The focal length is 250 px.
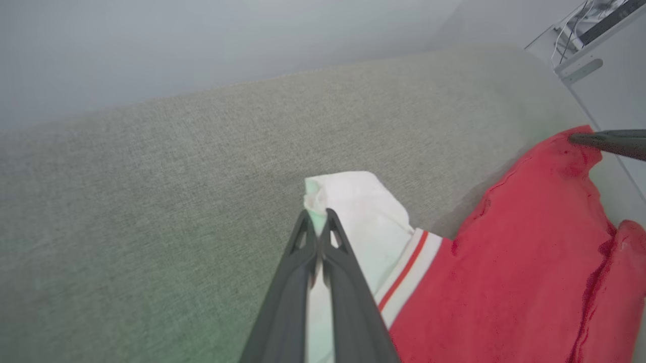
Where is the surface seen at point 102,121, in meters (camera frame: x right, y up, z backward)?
(-0.163, 0.039, -0.178)

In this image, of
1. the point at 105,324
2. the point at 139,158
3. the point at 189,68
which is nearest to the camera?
the point at 105,324

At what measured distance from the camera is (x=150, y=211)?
6.39 inches

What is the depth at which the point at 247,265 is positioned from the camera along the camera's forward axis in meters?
0.164

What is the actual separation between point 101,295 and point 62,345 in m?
0.028

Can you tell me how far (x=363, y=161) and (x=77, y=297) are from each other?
217 millimetres

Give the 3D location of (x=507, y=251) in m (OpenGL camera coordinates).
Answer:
(0.157, -0.066, -0.208)

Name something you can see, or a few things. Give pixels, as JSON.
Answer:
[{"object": "white cabinet", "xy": [601, 75]}]

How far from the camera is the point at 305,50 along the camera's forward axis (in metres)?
0.379

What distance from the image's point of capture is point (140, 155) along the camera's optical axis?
0.579 feet

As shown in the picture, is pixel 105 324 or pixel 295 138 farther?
pixel 295 138

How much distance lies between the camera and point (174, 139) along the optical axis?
18.9 centimetres

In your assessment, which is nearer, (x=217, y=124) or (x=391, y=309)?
(x=391, y=309)

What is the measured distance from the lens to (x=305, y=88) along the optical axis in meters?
0.244

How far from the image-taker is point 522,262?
20.6cm

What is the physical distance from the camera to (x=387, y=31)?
420 millimetres

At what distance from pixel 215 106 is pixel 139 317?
0.158 m

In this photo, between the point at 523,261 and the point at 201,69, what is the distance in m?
0.417
